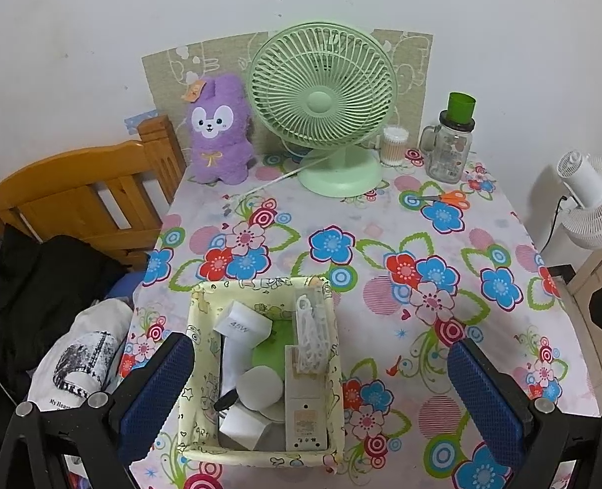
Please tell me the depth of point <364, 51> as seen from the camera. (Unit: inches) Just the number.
13.3

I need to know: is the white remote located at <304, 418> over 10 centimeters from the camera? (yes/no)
Yes

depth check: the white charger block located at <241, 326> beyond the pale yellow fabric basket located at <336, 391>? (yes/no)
Yes

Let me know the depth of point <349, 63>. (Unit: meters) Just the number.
0.341

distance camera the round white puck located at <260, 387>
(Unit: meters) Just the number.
0.311

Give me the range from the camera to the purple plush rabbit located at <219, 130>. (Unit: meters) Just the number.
0.551

